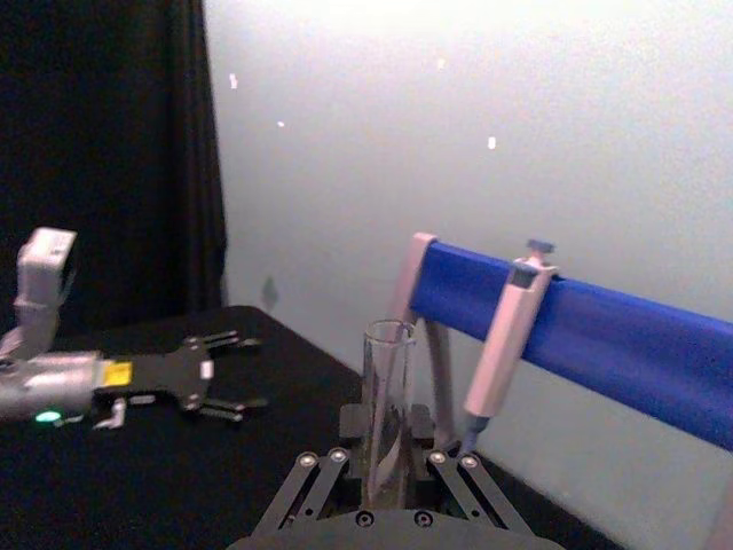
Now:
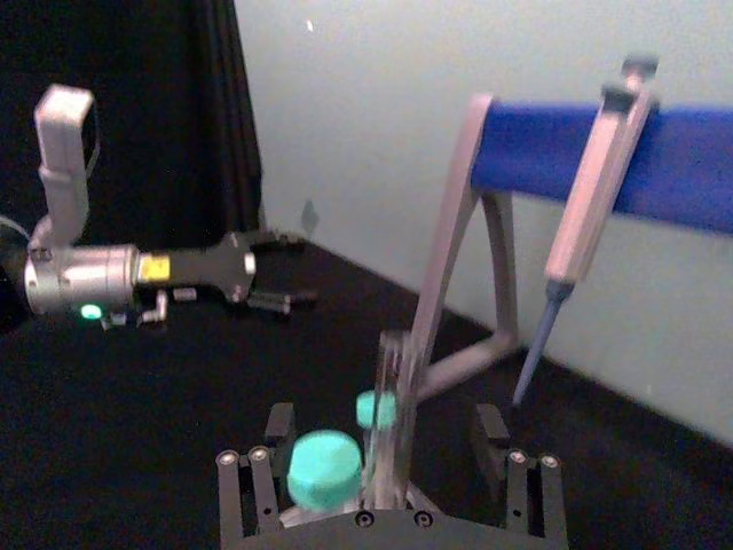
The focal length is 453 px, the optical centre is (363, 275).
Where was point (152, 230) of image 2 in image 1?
[112, 297]
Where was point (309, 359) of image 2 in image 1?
[258, 452]
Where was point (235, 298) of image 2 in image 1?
[190, 407]
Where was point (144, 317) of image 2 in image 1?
[101, 424]
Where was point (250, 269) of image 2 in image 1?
[206, 377]
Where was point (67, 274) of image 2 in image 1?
[28, 383]
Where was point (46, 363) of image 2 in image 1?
out of view
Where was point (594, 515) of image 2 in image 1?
out of view
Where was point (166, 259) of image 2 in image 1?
[127, 365]
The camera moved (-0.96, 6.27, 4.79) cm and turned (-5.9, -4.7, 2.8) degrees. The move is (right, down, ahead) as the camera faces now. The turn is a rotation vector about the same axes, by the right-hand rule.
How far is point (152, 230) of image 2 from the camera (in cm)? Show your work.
Match in image 1: (112, 297)
Lens distortion: small
Without the rotation = (112, 297) rotated by (5.9, 4.7, -2.8) degrees = (159, 261)
Parallax in y = 261 − 230 = 31 px
Pixels from centre = 261 − 275 = -14 px
Depth = (focal length × move down − pixels from centre × move ahead) / parallax = (453 × 6.27 − (-14) × 4.79) / 31 = (2840.31 − (-67.06)) / 31 = 2907.37 / 31 = 93.8 cm
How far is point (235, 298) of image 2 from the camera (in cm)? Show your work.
Match in image 1: (190, 407)
Lens distortion: small
Without the rotation = (190, 407) rotated by (5.9, 4.7, -2.8) degrees = (240, 362)
Parallax in y = 362 − 298 = 64 px
Pixels from centre = 362 − 275 = 87 px
Depth = (focal length × move down − pixels from centre × move ahead) / parallax = (453 × 6.27 − 87 × 4.79) / 64 = (2840.31 − 416.73) / 64 = 2423.58 / 64 = 37.9 cm
